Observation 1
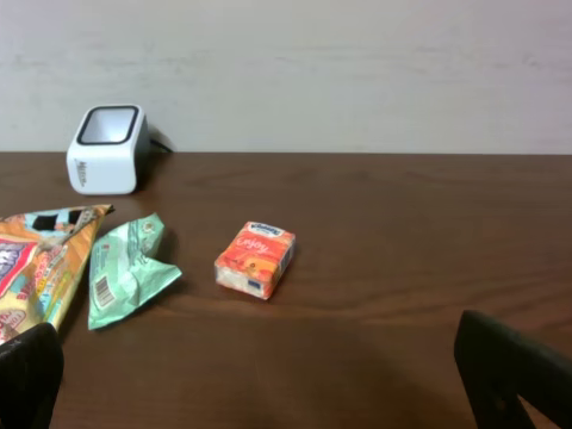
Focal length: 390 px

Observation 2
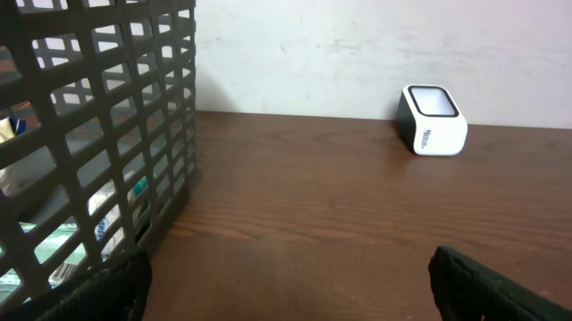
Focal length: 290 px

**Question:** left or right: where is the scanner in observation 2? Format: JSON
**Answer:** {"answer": "right"}

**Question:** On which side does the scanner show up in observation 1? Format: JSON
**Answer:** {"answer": "left"}

